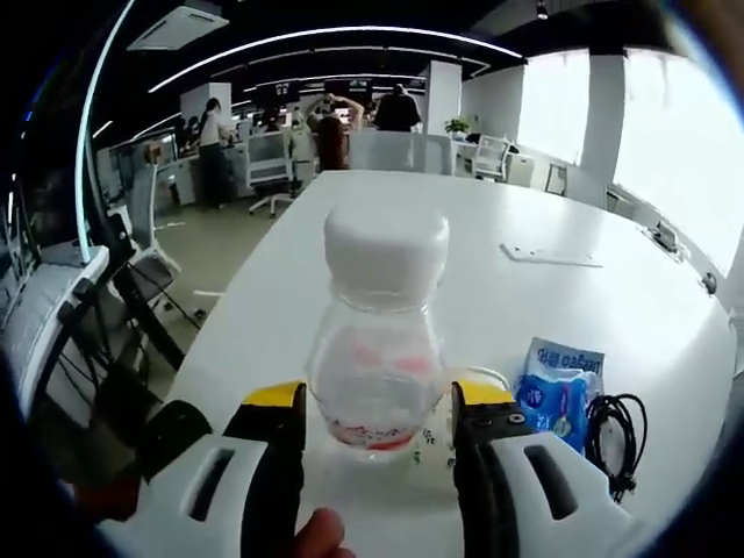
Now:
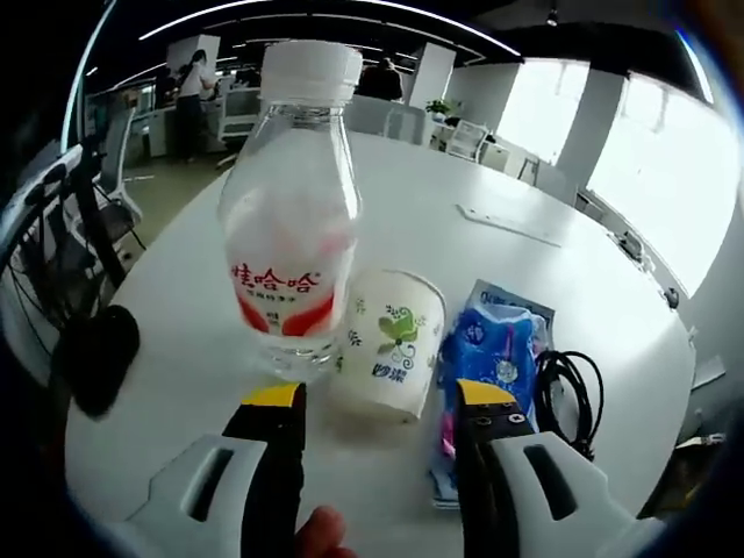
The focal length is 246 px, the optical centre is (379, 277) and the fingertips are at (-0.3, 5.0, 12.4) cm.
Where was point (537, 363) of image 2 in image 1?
[589, 411]
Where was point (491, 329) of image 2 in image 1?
[548, 389]
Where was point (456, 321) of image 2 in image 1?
[516, 386]
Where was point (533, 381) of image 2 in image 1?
[584, 430]
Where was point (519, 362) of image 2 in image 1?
[572, 417]
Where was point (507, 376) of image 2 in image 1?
[561, 430]
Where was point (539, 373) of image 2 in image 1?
[591, 420]
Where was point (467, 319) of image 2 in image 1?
[527, 385]
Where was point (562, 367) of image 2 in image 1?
[612, 410]
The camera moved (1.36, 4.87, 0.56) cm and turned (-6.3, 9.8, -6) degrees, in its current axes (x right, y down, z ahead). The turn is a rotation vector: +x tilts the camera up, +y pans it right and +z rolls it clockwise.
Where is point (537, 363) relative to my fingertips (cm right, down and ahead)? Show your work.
In image 1: (589, 411)
Lens distortion: too large to triangulate
Depth by eye ≈ 16.5 cm
Right of the camera ≈ 13.2 cm
Down from the camera ≈ 7.2 cm
Offset = (right, down, depth) − fingertips = (13.2, 7.2, 16.5) − (-0.3, 5.0, 12.4) = (13.5, 2.2, 4.1) cm
Would closing now pinch that exact spot? no
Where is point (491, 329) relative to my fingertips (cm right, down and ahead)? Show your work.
In image 1: (548, 389)
Lens distortion: too large to triangulate
Depth by eye ≈ 18.4 cm
Right of the camera ≈ 9.2 cm
Down from the camera ≈ 4.3 cm
Offset = (right, down, depth) − fingertips = (9.2, 4.3, 18.4) − (-0.3, 5.0, 12.4) = (9.5, -0.7, 6.0) cm
Would closing now pinch that exact spot? no
